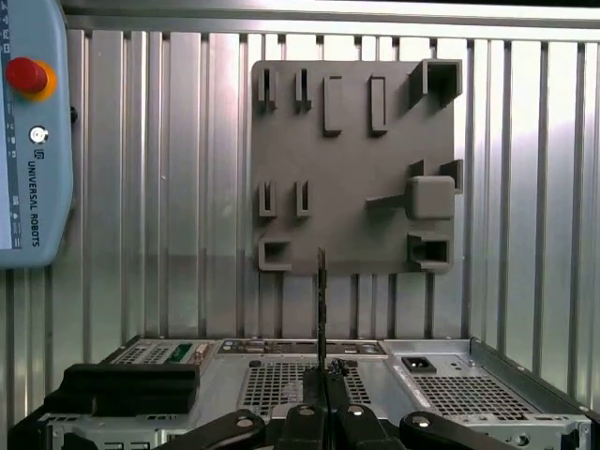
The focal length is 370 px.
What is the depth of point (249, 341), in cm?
36.4
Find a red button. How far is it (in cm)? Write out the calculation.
Location: (25, 75)
Opposite edges: (26, 58), (26, 92)
Size in the image = 92 - 58 = 34 px
Actual size ~ 2.8 cm
Depth = focal length * actual size / size in the image = 370 * 2.8 / 34 = 30.5 cm
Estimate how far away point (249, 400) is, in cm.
25.2
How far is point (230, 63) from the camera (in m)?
0.379
